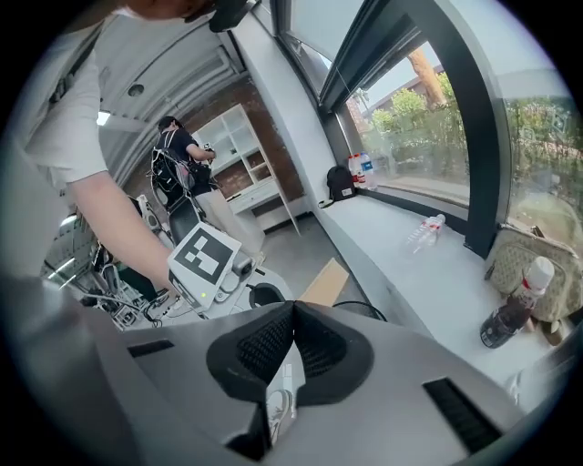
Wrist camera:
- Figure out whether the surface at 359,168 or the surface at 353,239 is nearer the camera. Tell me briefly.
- It's the surface at 353,239.
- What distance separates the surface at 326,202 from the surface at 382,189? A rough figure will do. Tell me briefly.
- Somewhere around 40 centimeters.
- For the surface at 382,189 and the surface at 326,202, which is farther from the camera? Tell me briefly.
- Looks like the surface at 326,202.
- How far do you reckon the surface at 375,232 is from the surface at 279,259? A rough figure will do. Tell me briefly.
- Best guess: 107 centimeters.
